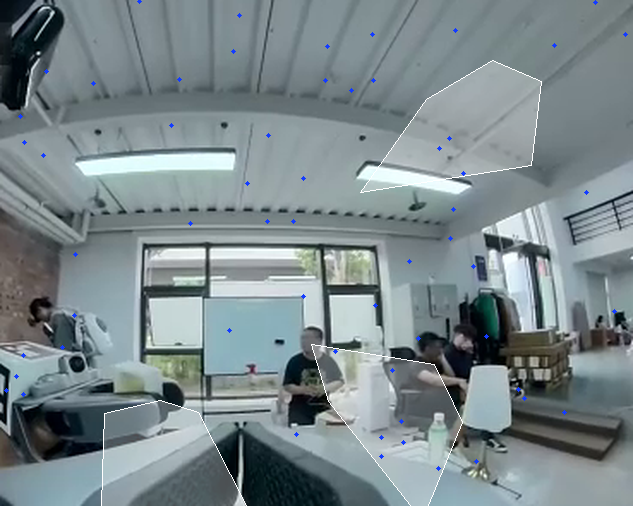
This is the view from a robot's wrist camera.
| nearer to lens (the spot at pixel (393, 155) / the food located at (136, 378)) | The food located at (136, 378) |
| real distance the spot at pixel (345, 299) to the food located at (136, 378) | 383 cm |
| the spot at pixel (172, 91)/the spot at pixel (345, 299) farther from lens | The spot at pixel (345, 299) |
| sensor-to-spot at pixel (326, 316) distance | 369 cm |
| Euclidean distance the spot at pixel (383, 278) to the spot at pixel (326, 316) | 105 cm |
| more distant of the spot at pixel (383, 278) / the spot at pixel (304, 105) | The spot at pixel (383, 278) |
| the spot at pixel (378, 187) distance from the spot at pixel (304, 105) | 165 cm |
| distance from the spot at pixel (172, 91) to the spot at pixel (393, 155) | 199 cm |
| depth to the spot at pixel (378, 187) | 319 cm |
